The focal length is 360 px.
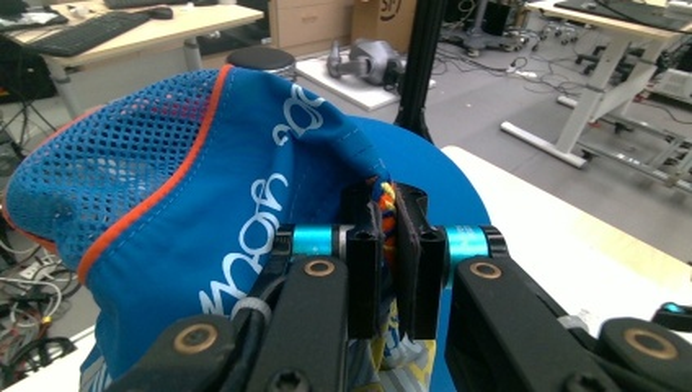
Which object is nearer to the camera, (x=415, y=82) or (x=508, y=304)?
(x=508, y=304)

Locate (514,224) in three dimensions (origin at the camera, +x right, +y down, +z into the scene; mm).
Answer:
(273, 46, 571)

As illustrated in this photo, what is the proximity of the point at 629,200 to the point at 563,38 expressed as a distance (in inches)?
114.73

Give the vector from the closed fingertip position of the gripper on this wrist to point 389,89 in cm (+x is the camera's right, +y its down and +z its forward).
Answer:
(28.6, -74.3, 232.4)

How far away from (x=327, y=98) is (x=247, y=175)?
2.334m

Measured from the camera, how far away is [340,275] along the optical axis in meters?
0.069

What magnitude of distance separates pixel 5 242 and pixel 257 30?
209.1cm

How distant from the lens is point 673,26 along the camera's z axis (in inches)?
57.66

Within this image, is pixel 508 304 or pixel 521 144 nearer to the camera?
pixel 508 304

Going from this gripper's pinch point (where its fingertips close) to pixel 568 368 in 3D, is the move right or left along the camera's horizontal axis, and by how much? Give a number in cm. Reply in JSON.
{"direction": "right", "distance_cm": 2.1}

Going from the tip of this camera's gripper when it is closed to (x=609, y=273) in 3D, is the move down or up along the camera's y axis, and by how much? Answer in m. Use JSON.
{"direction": "down", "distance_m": 0.104}

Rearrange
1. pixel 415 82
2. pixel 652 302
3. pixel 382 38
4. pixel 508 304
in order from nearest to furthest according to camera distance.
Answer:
pixel 508 304 → pixel 652 302 → pixel 415 82 → pixel 382 38

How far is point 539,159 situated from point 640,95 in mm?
1500

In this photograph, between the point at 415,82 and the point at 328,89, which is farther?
the point at 328,89

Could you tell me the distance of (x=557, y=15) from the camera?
5.396 feet

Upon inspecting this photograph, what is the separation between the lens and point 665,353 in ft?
0.174

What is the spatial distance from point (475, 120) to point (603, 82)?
27.68 inches

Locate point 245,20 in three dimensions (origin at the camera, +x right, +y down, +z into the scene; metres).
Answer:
(-0.411, -0.717, 1.439)

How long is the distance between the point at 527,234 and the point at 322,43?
9.362 feet

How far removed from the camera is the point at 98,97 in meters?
1.527

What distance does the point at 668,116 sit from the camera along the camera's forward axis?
95.85 inches

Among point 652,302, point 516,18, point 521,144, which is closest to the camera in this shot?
point 652,302

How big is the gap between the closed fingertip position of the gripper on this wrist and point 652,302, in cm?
55.3

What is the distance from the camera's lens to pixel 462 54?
323.4 centimetres

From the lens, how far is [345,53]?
2.797 metres

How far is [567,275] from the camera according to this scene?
1.630 feet

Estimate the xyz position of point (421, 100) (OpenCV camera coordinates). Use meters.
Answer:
(0.316, -0.399, 1.481)
